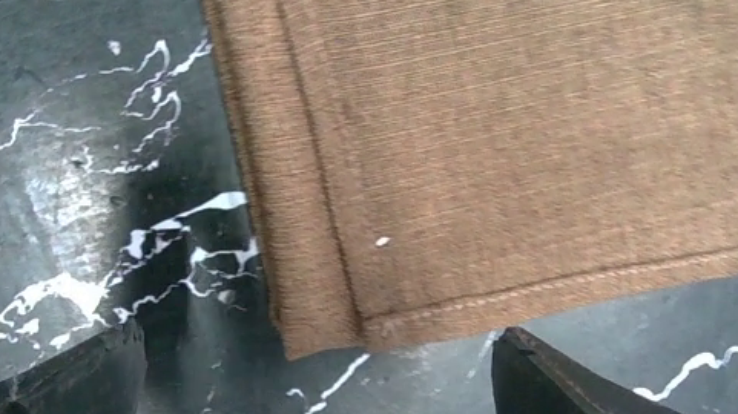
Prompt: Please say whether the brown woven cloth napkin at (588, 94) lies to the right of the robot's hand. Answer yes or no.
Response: yes

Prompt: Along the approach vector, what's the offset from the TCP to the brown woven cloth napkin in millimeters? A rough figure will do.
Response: approx. 69 mm

